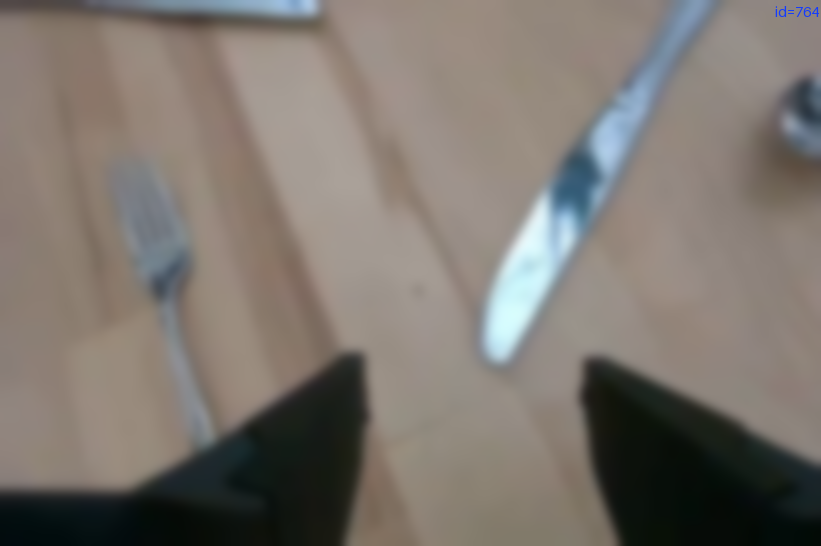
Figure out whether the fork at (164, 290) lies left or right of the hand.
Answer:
Left
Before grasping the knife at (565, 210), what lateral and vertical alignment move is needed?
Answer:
1.5 inches right, then 0.3 inches up
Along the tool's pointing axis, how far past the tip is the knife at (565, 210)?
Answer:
~3.8 inches
